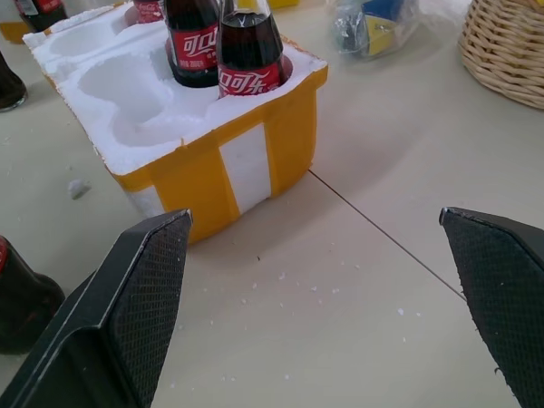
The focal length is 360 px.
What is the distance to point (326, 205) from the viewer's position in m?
0.316

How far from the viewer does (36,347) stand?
53 millimetres

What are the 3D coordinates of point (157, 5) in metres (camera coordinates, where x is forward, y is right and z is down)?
(0.340, -0.112, -0.193)

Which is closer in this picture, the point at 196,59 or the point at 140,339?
the point at 140,339

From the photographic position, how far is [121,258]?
2.68 inches

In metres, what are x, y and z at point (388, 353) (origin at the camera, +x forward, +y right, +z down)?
(0.236, 0.076, 0.098)

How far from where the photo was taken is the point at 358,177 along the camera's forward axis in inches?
13.15

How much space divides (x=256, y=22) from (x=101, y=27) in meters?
0.217

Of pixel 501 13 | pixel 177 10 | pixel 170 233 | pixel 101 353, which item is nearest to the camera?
pixel 101 353

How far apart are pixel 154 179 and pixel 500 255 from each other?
0.190 meters

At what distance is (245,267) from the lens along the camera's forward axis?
0.928 ft

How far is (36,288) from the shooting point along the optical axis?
9.11 inches

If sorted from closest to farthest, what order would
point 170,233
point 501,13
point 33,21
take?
point 170,233 → point 501,13 → point 33,21

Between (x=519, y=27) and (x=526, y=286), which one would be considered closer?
(x=526, y=286)

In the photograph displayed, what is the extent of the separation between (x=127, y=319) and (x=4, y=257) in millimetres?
193

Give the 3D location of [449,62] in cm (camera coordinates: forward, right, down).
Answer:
(42.9, 21.2, -17.0)

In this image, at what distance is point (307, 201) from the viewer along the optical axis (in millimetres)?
320

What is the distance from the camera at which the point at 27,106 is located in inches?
17.53

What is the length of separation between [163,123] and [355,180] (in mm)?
176

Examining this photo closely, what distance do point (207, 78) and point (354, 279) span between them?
0.209 m

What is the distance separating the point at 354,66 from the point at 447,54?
11.5 centimetres

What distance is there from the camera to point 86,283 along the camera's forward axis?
0.206ft

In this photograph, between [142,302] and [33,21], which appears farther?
[33,21]
